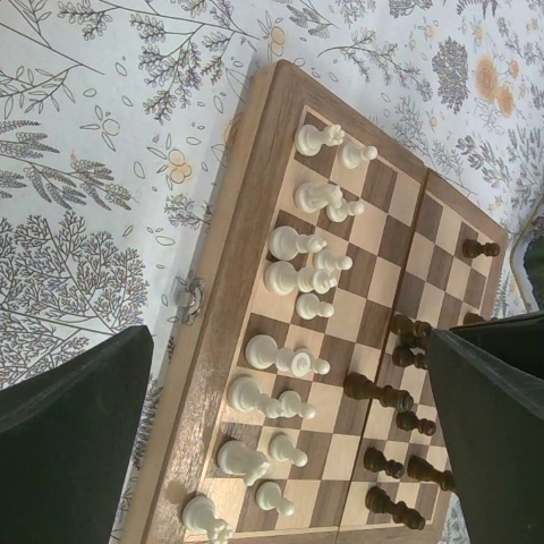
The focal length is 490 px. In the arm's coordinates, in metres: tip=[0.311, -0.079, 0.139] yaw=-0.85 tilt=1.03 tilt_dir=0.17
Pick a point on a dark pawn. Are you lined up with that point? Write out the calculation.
Dark pawn: pixel (377, 464)
Where the gripper would land if lowered straight down: (123, 303)
Offset right in the image ~ 0.167 m
Offset up in the image ~ -0.123 m
Image right, in the arm's axes = (cos(yaw), sin(yaw)) = (cos(-0.85), sin(-0.85)) = (0.660, -0.751)
Image up, in the arm's axes = (-sin(yaw), cos(yaw)) = (0.751, 0.660)
Move = offset right * image right + offset up * image up = 0.167 * (0.660, -0.751) + (-0.123) * (0.751, 0.660) = (0.018, -0.207) m
Goal = tip + move = (0.311, -0.079) + (0.018, -0.207) = (0.329, -0.286) m
Length of the move = sqrt(0.018**2 + (-0.207)**2) = 0.208 m
Lined up (within 0.02 m)? 0.208 >= 0.02, so no
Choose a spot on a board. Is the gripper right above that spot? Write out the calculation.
Board: pixel (410, 218)
Where the gripper would land if lowered straight down: (123, 303)
Offset right in the image ~ 0.202 m
Offset up in the image ~ 0.051 m
Image right, in the arm's axes = (cos(yaw), sin(yaw)) = (cos(-0.85), sin(-0.85)) = (0.660, -0.751)
Image up, in the arm's axes = (-sin(yaw), cos(yaw)) = (0.751, 0.660)
Move = offset right * image right + offset up * image up = 0.202 * (0.660, -0.751) + 0.051 * (0.751, 0.660) = (0.172, -0.118) m
Goal = tip + move = (0.311, -0.079) + (0.172, -0.118) = (0.483, -0.197) m
Length of the move = sqrt(0.172**2 + (-0.118)**2) = 0.209 m
Lined up (within 0.02 m)? 0.209 >= 0.02, so no
